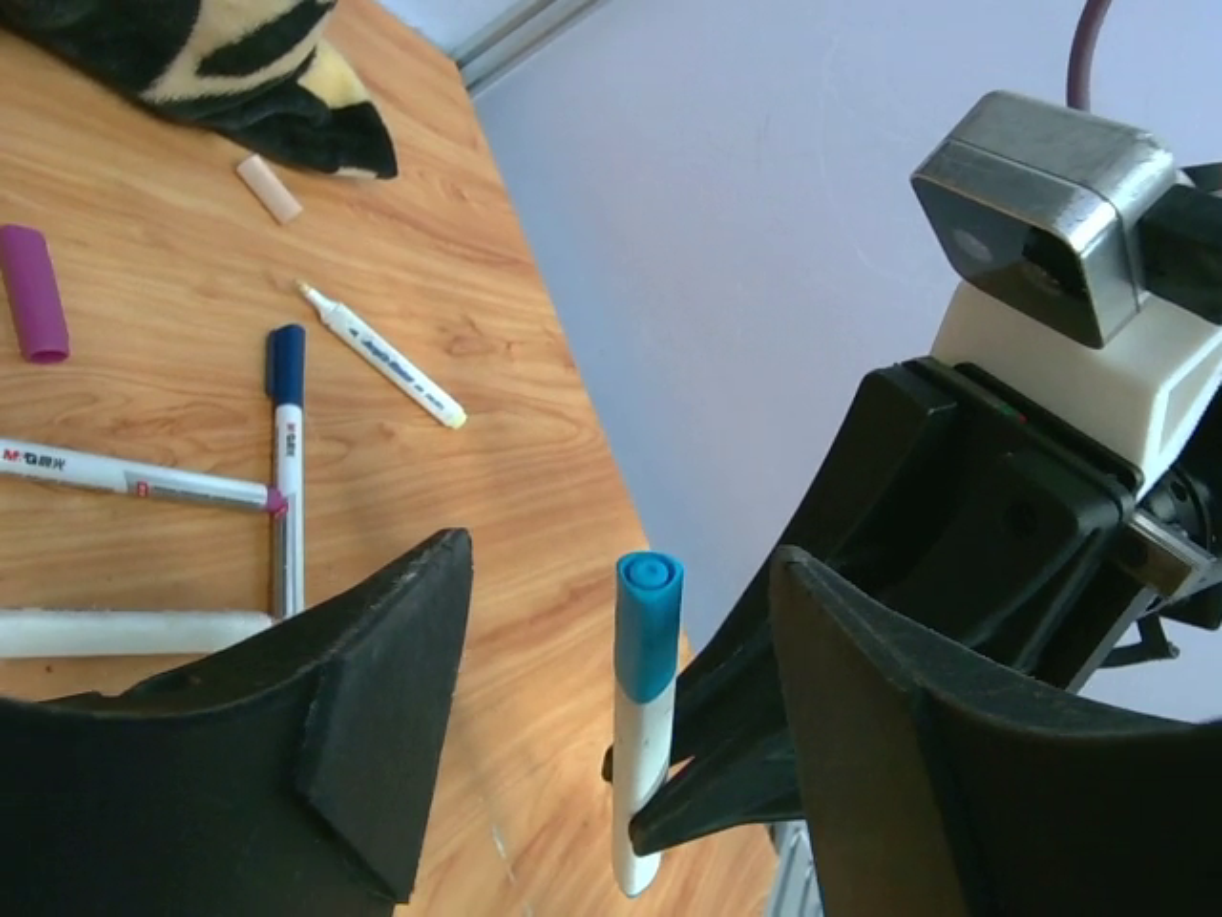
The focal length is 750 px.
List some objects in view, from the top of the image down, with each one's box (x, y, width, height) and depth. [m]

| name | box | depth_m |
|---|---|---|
| small white cap | [237, 155, 67, 69] | 0.337 |
| purple marker cap | [0, 225, 69, 138] | 0.224 |

